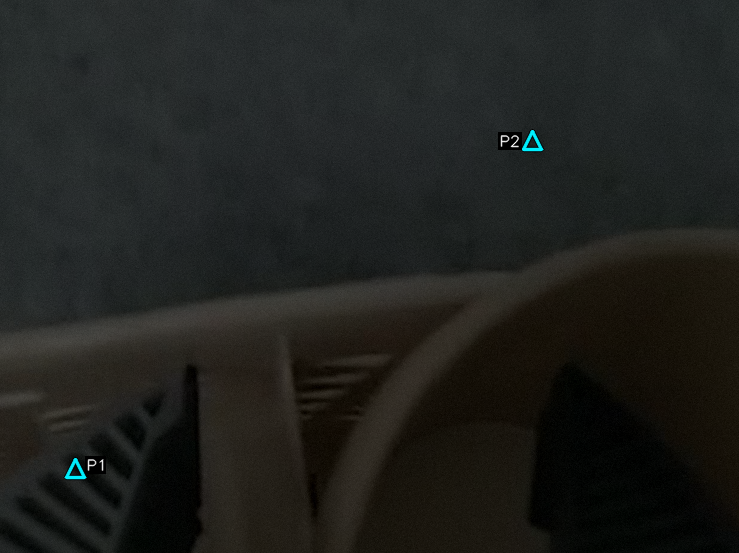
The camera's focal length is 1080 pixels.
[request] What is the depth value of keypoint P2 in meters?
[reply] around 0.273 m
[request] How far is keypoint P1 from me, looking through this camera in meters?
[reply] around 0.106 m
